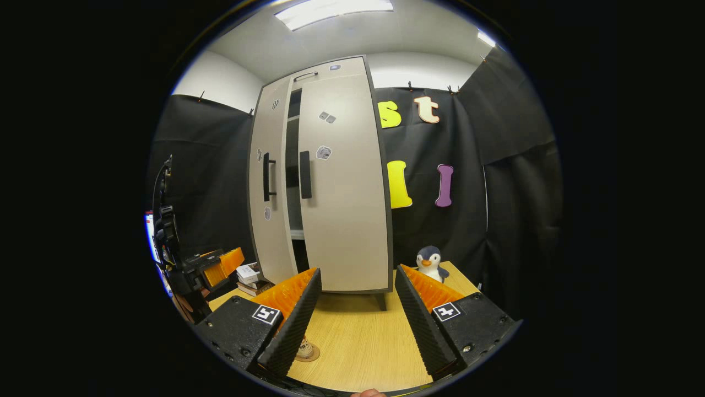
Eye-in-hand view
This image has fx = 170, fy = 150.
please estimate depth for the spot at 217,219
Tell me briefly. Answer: 81.8 cm or so.
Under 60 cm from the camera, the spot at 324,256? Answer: yes
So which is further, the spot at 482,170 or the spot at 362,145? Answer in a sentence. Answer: That's the spot at 482,170.
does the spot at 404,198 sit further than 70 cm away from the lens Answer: yes
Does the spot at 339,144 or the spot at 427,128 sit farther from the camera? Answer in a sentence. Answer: The spot at 427,128 is further.
